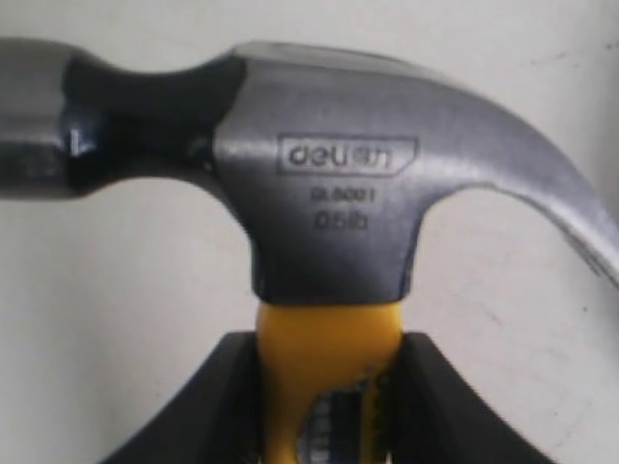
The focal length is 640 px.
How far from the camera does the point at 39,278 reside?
170 millimetres

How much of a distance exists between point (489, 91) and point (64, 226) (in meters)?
0.114

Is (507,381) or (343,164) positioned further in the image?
(507,381)

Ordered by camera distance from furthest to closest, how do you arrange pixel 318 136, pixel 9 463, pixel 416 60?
pixel 9 463
pixel 416 60
pixel 318 136

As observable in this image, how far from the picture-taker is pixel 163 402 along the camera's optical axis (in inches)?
6.95

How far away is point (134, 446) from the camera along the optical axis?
3.15 inches

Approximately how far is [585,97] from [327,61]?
101 mm

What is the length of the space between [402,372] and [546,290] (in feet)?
0.271

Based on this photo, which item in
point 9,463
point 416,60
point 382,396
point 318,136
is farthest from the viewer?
point 9,463

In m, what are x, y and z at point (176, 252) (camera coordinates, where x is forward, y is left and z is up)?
(0.169, 0.035, -0.005)

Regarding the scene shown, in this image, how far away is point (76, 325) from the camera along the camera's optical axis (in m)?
0.172

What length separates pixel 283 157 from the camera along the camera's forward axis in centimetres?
7.9

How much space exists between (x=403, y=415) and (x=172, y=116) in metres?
0.059

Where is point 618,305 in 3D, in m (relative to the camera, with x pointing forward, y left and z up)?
(0.170, -0.082, -0.019)

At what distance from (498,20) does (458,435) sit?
0.112m

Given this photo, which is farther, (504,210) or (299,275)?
(504,210)

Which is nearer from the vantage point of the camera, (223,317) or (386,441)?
(386,441)

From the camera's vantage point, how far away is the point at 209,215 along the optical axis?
0.167 meters

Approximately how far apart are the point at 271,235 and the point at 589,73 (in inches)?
4.45

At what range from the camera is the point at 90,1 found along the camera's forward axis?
156 millimetres

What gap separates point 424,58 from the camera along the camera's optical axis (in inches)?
6.24

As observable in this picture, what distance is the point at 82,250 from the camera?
169mm

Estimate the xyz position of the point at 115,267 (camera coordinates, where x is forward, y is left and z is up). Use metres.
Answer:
(0.170, 0.051, -0.009)
